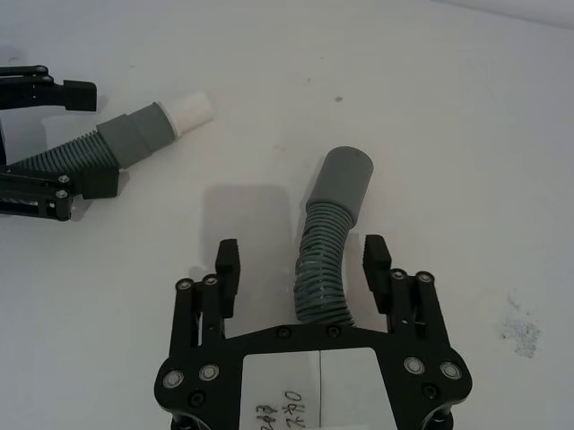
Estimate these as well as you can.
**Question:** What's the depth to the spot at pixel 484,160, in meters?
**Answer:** 0.198 m

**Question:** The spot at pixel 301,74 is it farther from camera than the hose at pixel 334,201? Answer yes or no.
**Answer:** yes

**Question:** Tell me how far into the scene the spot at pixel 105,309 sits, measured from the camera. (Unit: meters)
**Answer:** 0.159 m

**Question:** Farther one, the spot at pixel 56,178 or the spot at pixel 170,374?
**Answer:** the spot at pixel 56,178

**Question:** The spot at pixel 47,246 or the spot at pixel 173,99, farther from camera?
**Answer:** the spot at pixel 173,99

